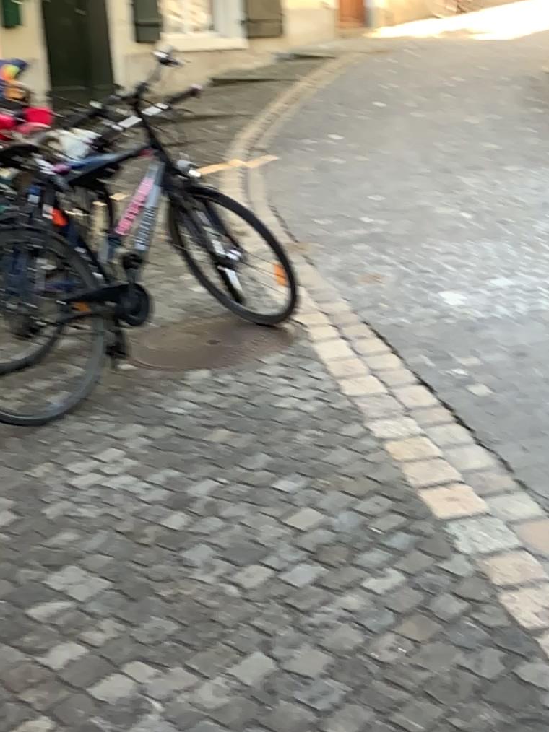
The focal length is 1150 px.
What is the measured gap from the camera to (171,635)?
2670mm

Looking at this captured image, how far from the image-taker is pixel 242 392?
4.21 m

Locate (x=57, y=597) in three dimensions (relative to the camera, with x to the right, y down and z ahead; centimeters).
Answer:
(-53, 57, 292)

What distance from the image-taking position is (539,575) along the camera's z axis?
2725 millimetres

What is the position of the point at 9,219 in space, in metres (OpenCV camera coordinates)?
(-0.95, -0.53, 4.17)

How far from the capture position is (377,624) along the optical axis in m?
2.59

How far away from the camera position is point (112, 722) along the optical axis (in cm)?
239

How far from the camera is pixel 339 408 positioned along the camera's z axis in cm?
395

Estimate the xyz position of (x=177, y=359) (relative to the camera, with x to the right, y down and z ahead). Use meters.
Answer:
(-0.39, -0.03, 4.63)

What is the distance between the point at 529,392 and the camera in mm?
3970

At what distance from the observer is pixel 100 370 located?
4.52m

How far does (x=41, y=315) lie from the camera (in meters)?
4.18
